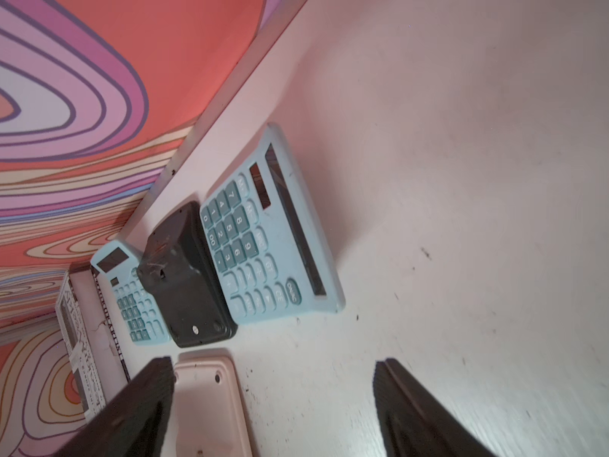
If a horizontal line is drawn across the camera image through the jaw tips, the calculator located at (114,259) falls above it.
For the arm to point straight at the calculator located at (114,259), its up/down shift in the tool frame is 11.0 centimetres down.
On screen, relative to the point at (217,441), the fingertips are higher.
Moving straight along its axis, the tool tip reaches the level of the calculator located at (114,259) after 23.9 centimetres.
